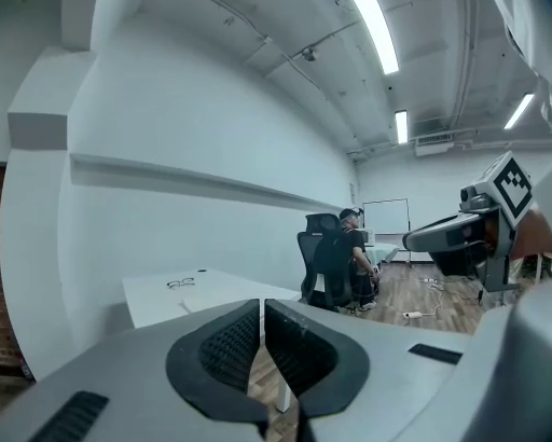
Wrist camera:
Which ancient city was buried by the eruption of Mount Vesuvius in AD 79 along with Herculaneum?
Pompeii was buried along with Herculaneum in that eruption.
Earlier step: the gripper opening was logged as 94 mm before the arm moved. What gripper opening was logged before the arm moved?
The logged gripper opening was 94 mm.
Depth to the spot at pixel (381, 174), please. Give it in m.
roughly 4.51 meters
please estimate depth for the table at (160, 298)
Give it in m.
roughly 0.54 meters
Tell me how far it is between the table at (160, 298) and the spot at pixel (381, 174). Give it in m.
roughly 5.69 meters
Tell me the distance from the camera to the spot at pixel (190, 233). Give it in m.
roughly 1.20 meters
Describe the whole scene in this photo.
A wide-angle view shows a large room with pale walls, a wood-look floor and long ceiling lights. Dark gripper fingers are in the foreground, with a white table and a pair of glasses beyond them. Further back, a person in dark clothes sits near a black office chair, and a device with a black-and-white square marker is on the right.
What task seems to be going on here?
The gripper is held near a white table with glasses on it, but the exact task isn't clear from this photo.
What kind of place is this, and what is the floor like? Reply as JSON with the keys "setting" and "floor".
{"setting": "indoor workspace", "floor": "wood-look"}
